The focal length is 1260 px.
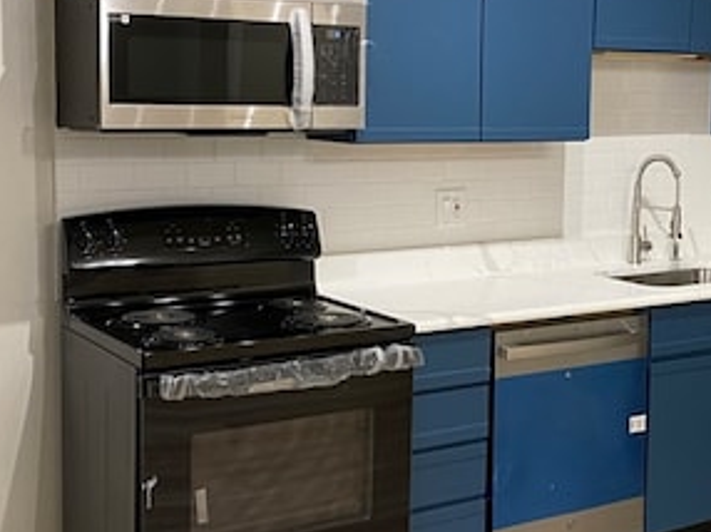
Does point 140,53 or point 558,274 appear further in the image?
point 558,274

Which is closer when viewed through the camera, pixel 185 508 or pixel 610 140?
pixel 185 508

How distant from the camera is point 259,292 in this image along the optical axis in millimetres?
3704

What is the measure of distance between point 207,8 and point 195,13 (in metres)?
0.03

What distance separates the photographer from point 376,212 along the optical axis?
158 inches

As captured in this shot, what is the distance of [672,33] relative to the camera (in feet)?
13.8

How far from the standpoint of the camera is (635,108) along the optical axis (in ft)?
14.9

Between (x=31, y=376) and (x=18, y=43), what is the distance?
2.98ft

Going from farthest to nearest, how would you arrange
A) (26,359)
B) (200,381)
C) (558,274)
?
(558,274) > (26,359) > (200,381)

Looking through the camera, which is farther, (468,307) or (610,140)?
(610,140)

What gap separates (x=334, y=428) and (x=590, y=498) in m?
1.00

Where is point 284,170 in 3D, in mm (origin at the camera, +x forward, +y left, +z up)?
(3836, 210, 290)

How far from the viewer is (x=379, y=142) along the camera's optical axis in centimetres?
366

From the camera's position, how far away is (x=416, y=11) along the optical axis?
365 cm

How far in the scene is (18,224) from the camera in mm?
3502

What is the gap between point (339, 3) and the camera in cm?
344

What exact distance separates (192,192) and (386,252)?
2.24 feet

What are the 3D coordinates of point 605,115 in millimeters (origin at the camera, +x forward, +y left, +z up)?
(4481, -904, 546)

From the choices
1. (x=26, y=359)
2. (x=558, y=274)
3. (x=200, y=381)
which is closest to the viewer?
(x=200, y=381)

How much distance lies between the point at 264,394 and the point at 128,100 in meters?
0.81

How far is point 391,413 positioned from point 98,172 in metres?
1.06

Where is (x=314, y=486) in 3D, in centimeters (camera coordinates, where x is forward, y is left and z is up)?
(325, 10, -56)

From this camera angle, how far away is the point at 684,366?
397 cm
